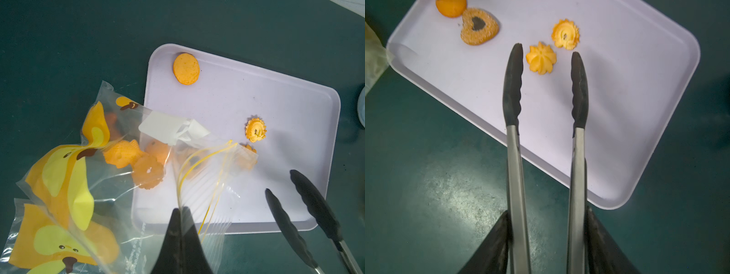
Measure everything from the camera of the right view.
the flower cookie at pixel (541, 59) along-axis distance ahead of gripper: 18 centimeters
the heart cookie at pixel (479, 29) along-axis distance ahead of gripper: 20 centimeters
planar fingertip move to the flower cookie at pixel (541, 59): Left 1 centimeter, up 8 centimeters
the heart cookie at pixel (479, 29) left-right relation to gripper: Left
